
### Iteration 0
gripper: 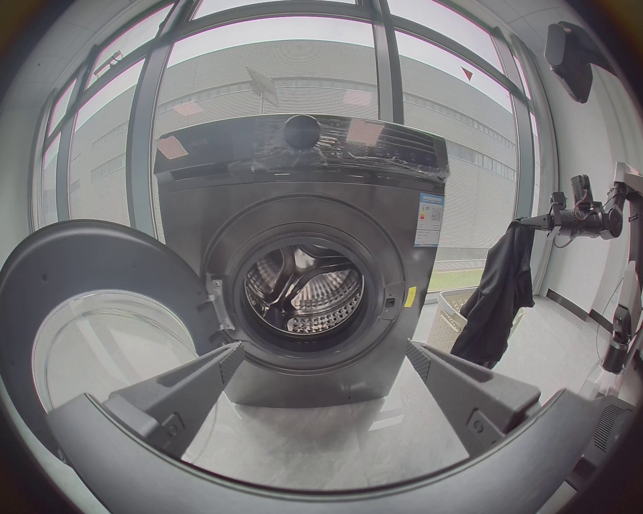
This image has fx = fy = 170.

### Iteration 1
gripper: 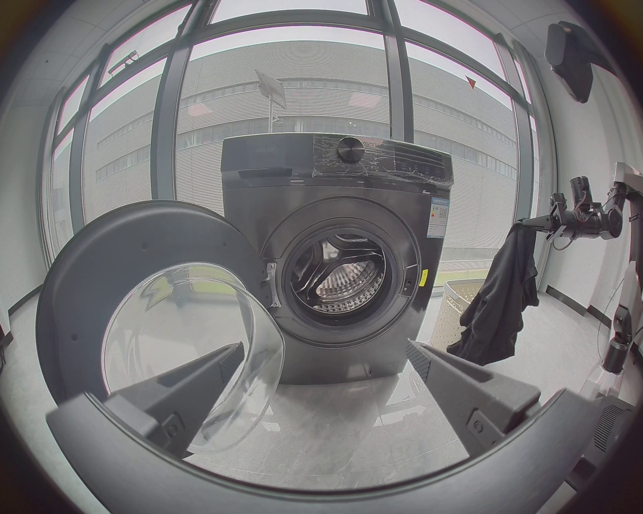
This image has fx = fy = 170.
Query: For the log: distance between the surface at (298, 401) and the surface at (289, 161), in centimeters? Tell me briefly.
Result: About 76.7 centimetres, straight-line.
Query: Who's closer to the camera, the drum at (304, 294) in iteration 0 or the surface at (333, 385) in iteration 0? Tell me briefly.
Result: It looks like the surface at (333, 385) in iteration 0 is nearer.
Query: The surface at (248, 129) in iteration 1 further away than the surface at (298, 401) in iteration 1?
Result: yes
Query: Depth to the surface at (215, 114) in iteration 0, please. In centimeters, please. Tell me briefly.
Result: I'd say 70.9 centimetres.
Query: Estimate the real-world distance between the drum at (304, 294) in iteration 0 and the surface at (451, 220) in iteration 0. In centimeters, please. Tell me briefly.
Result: The distance is about 108.8 centimetres.
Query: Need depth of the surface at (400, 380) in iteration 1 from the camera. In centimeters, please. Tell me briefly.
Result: Maybe 59.7 centimetres.
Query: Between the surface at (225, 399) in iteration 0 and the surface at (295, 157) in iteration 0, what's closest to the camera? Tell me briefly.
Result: It's the surface at (295, 157) in iteration 0.
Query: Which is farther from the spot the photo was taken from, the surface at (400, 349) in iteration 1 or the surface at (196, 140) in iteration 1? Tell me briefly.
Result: My answer is the surface at (196, 140) in iteration 1.
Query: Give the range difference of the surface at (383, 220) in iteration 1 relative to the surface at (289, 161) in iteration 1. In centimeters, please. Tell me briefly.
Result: Around 7.2 centimetres deeper.
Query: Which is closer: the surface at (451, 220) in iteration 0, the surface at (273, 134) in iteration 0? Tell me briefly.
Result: The surface at (273, 134) in iteration 0 sits closer.
